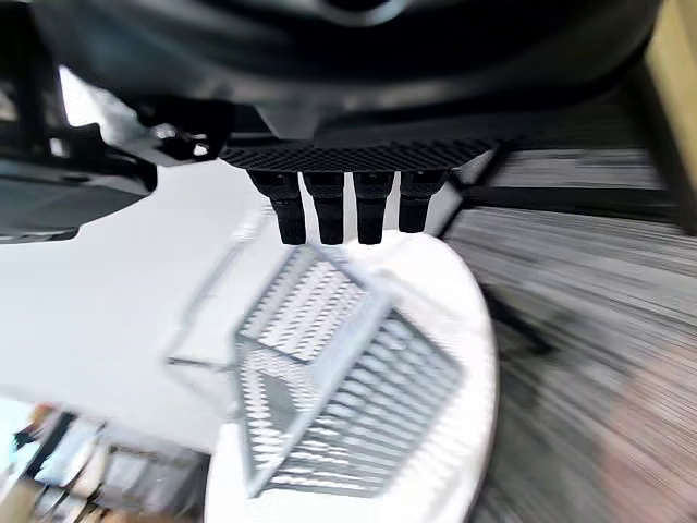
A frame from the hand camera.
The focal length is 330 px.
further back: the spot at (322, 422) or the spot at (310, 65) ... the spot at (322, 422)
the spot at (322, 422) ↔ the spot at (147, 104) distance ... 11.8 inches
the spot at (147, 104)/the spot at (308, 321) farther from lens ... the spot at (308, 321)
